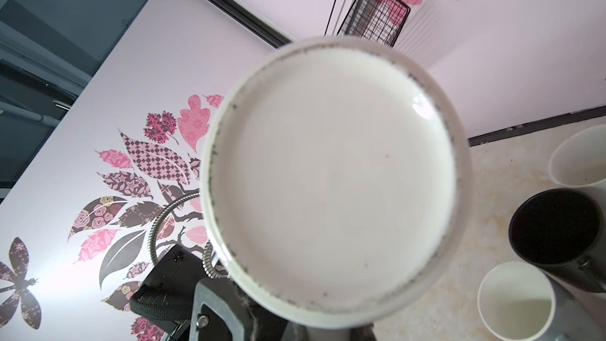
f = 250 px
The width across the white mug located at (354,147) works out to seven centimetres.
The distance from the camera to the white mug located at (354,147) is seven centimetres.
